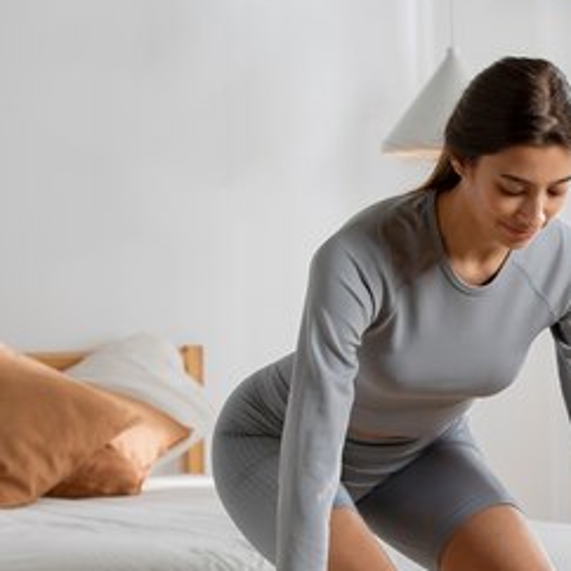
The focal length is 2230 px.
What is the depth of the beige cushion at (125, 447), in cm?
501.2
